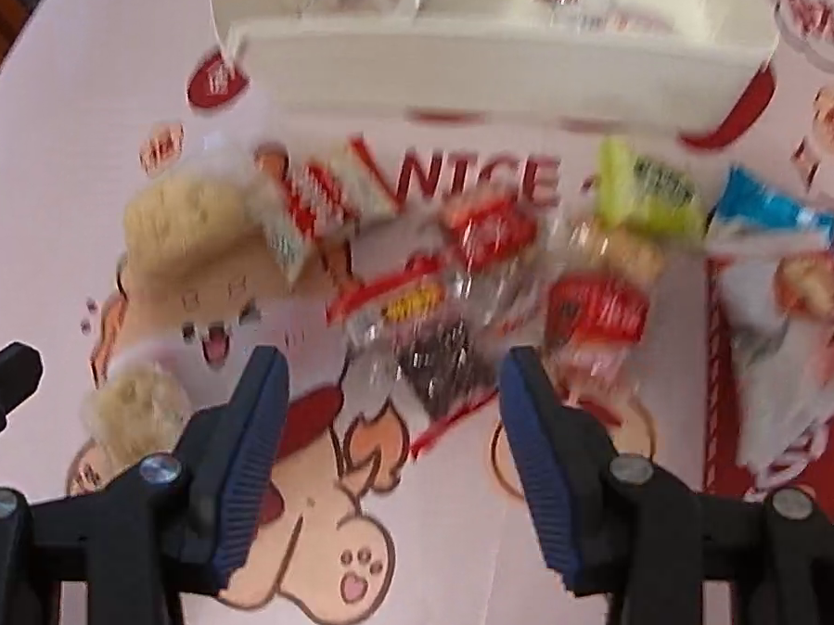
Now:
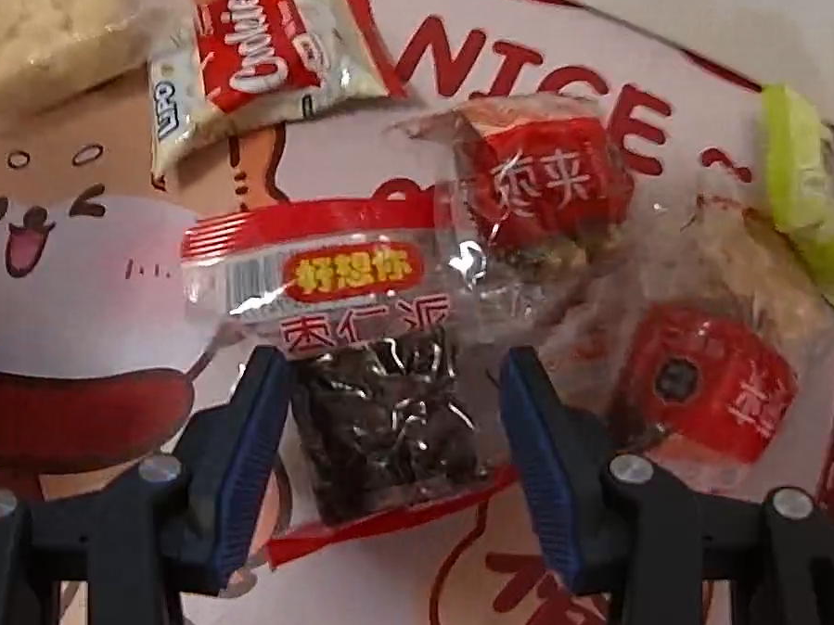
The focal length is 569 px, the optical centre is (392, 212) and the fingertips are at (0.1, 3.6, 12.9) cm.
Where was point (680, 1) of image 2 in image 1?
[548, 101]
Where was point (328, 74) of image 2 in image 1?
[364, 209]
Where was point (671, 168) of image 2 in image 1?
[564, 198]
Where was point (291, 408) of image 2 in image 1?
[395, 375]
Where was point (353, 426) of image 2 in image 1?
[427, 372]
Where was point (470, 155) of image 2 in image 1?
[448, 233]
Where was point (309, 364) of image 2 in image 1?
[404, 354]
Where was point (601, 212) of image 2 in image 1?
[517, 245]
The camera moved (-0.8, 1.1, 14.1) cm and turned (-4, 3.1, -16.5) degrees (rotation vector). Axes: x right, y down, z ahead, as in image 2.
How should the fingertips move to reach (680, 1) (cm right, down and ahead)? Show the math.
Same point in image 1: (548, 101)
Lens distortion: too large to triangulate
Estimated depth ≈ 15.8 cm
Right of the camera ≈ 9.3 cm
Down from the camera ≈ -6.9 cm
From the fingertips = (right, down, depth) - fingertips = (9.3, -6.9, 15.8) - (0.1, 3.6, 12.9) = (9.2, -10.5, 2.9) cm
If I closed now, would that point be between the fingertips? no
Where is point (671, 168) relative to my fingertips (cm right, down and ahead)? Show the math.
Same point in image 1: (564, 198)
Lens distortion: too large to triangulate
Estimated depth ≈ 16.2 cm
Right of the camera ≈ 8.7 cm
Down from the camera ≈ -1.4 cm
From the fingertips = (right, down, depth) - fingertips = (8.7, -1.4, 16.2) - (0.1, 3.6, 12.9) = (8.6, -5.0, 3.3) cm
If I closed now, would that point be between the fingertips? no
